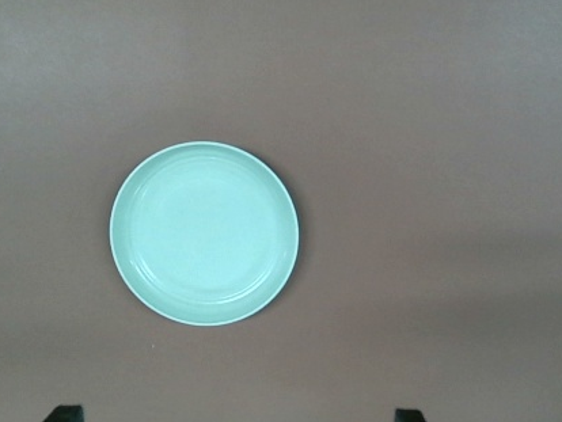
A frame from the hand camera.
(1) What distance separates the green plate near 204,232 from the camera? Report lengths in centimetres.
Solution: Around 57.4 centimetres.
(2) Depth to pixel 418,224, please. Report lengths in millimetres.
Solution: Around 573 millimetres.
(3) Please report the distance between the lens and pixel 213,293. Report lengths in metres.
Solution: It's about 0.586 metres away.
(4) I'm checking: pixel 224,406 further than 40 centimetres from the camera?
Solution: yes
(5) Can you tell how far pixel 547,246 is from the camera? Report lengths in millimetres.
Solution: 576 millimetres, roughly.
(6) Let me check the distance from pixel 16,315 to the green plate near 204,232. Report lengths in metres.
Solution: Somewhere around 0.243 metres.
